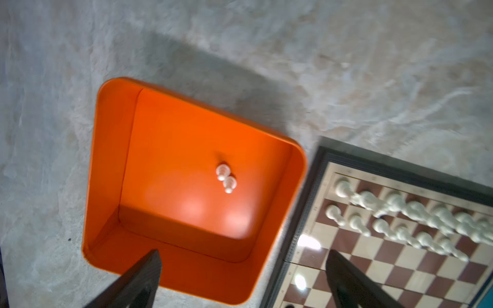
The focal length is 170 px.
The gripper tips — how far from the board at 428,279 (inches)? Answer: 12.2 in
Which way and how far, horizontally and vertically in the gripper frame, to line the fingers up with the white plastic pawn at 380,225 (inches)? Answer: right by 6.6 in / down by 2.9 in
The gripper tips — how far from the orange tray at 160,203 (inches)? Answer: 6.6 in
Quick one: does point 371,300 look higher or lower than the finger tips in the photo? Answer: lower
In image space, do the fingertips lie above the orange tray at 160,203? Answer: no
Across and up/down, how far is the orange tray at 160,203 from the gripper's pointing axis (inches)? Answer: left by 4.1 in / down by 2.4 in
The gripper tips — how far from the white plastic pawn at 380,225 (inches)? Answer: 8.0 in
